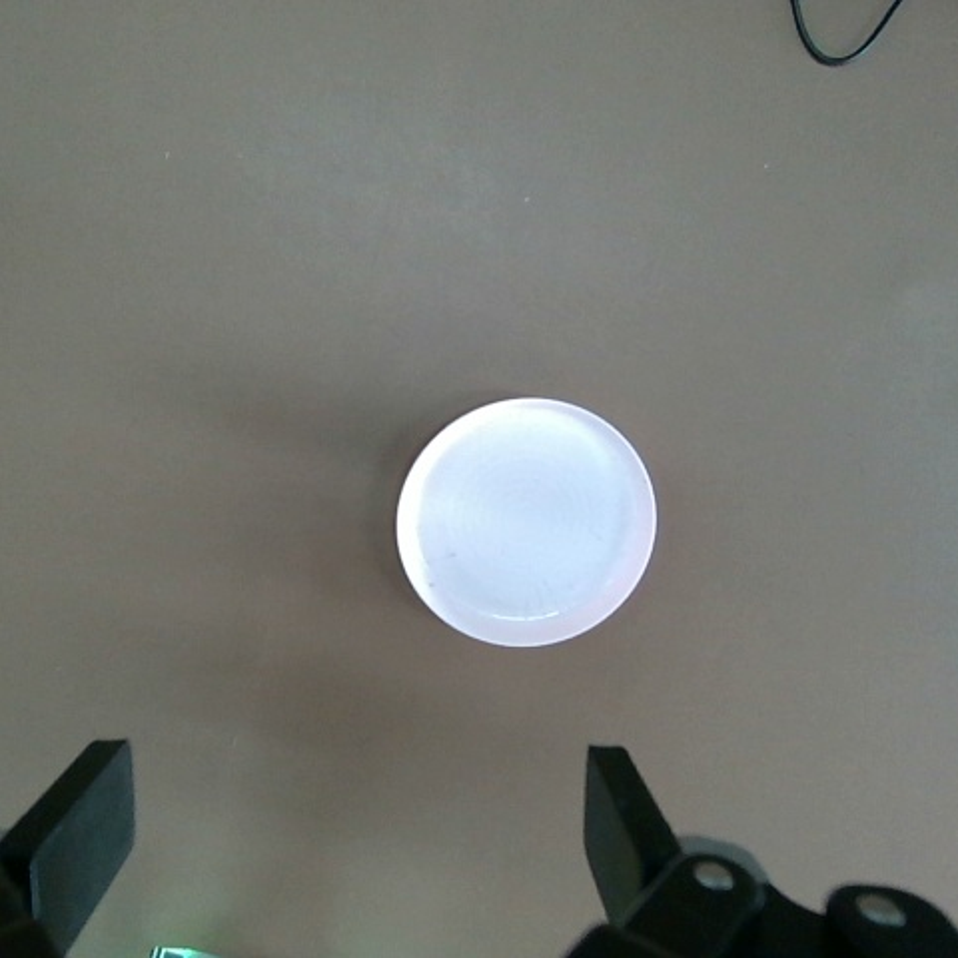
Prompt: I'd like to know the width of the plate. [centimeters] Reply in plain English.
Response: I'd estimate 18.5cm.

